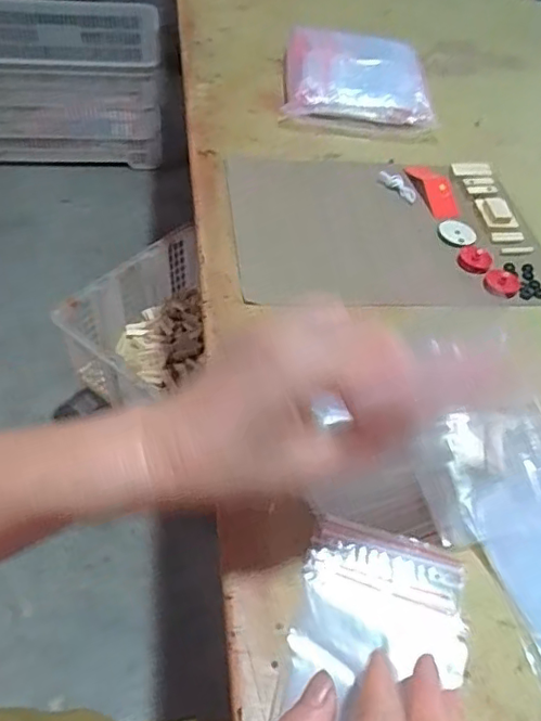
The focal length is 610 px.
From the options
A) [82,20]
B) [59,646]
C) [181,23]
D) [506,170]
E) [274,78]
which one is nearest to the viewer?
[506,170]

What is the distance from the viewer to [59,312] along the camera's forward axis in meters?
0.992

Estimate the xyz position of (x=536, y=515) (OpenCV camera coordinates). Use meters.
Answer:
(0.162, 0.094, 0.375)

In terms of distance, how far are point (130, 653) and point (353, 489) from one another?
78.7 centimetres

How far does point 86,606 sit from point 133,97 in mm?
1518

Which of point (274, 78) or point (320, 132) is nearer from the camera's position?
point (320, 132)

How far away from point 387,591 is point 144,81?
187.8cm

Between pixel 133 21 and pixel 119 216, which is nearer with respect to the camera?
pixel 119 216

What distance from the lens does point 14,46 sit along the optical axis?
2.066 meters

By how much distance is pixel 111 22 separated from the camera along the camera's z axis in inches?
81.10

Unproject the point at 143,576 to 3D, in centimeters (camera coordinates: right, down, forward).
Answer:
(-22.2, 37.7, 106.5)

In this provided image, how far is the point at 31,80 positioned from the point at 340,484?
5.736 ft

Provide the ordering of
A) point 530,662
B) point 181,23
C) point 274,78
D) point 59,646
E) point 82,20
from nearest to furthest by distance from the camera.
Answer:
point 530,662 → point 274,78 → point 181,23 → point 59,646 → point 82,20

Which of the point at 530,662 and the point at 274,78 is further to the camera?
the point at 274,78

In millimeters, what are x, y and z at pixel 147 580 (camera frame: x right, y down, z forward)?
(-214, 384, 1062)

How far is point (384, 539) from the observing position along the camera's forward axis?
1.166 ft

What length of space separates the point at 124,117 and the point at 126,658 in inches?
62.77

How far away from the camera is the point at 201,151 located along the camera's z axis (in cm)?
62.7

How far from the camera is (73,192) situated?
183.9 cm

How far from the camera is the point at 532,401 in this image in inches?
17.09

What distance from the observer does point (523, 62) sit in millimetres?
862

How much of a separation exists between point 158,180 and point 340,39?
1220mm

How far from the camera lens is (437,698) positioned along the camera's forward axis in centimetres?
26.8
